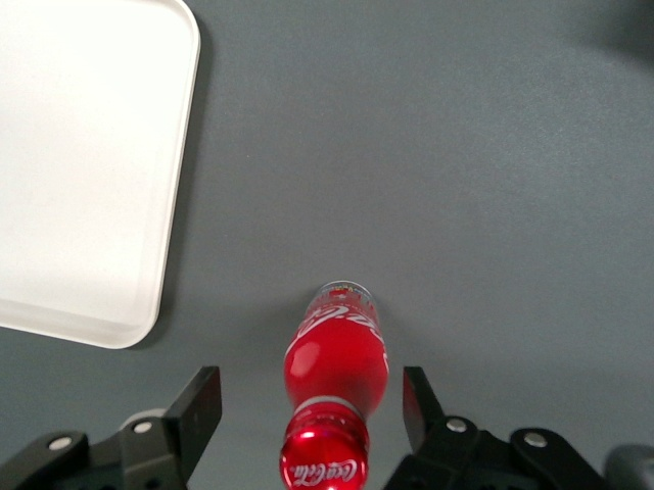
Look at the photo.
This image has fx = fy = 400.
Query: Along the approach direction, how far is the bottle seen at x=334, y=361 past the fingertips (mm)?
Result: 14 millimeters
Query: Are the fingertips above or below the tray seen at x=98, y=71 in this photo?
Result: below
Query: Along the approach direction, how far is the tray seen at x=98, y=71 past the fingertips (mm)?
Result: 159 millimeters
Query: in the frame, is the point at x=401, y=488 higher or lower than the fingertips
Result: lower
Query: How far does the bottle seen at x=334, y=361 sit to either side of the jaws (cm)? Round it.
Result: right: 1 centimeter
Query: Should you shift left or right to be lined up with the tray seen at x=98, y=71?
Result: left
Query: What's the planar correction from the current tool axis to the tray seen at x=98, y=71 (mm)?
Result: left: 166 millimeters / up: 165 millimeters
